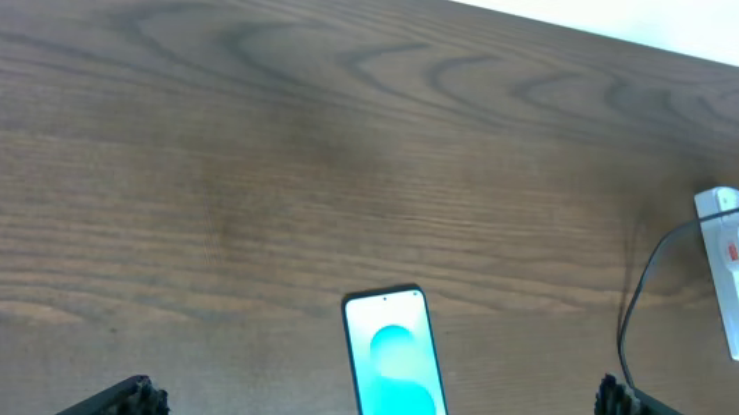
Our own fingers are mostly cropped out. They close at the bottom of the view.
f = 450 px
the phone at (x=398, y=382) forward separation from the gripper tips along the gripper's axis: 22 cm
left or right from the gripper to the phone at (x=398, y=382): right
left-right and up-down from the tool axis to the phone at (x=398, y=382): right by 1 cm, down by 19 cm
